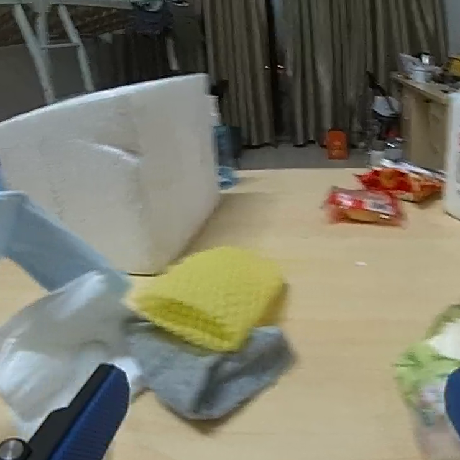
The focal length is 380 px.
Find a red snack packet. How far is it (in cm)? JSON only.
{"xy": [345, 203], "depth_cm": 38.4}
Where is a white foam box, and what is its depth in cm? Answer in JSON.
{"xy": [121, 164], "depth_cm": 27.2}
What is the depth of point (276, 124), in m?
3.77
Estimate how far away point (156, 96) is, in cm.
28.2
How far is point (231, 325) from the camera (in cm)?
20.4
